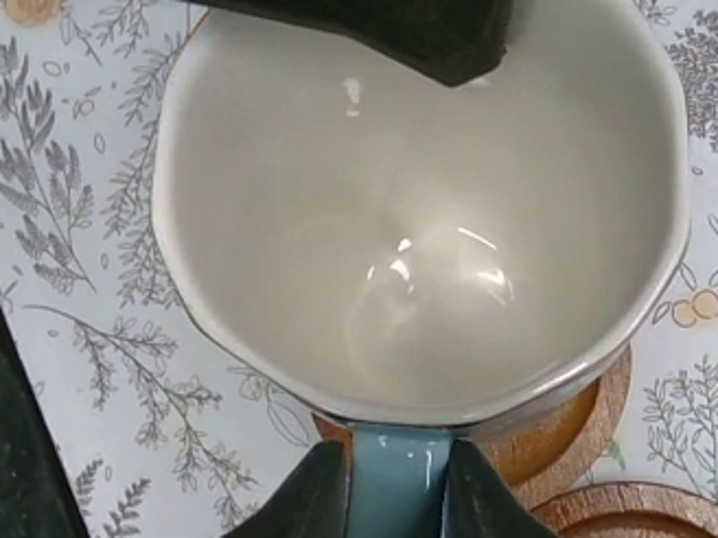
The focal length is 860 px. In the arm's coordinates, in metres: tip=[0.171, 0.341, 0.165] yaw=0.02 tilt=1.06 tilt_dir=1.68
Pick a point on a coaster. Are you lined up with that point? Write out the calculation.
Coaster: at (541, 462)
Spot straight below the gripper: (395, 461)
Error right in the image ≈ 0.024 m
Error up in the image ≈ 0.007 m
Image right, in the arm's axes = (cos(yaw), sin(yaw)) = (cos(0.02), sin(0.02)) = (1.000, 0.020)
Image up, in the arm's axes = (-sin(yaw), cos(yaw)) = (-0.020, 1.000)
Move = error right × image right + error up × image up = 0.024 × (1.000, 0.020) + 0.007 × (-0.020, 1.000) = (0.024, 0.007) m
Target = tip + move = (0.171, 0.341) + (0.024, 0.007) = (0.195, 0.348) m
Distance to move = √(0.024² + 0.007²) = 0.025 m
Lined up (within 0.02 m)? 0.025 ≥ 0.02, so no
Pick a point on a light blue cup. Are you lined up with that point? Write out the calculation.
Light blue cup: at (430, 254)
Spot straight below the gripper: (395, 461)
Error right in the image ≈ 0.004 m
Error up in the image ≈ 0.043 m
Image right, in the arm's axes = (cos(yaw), sin(yaw)) = (cos(0.02), sin(0.02)) = (1.000, 0.020)
Image up, in the arm's axes = (-sin(yaw), cos(yaw)) = (-0.020, 1.000)
Move = error right × image right + error up × image up = 0.004 × (1.000, 0.020) + 0.043 × (-0.020, 1.000) = (0.003, 0.043) m
Target = tip + move = (0.171, 0.341) + (0.003, 0.043) = (0.174, 0.384) m
Distance to move = √(0.003² + 0.043²) = 0.043 m
Lined up (within 0.02 m)? 0.043 ≥ 0.02, so no
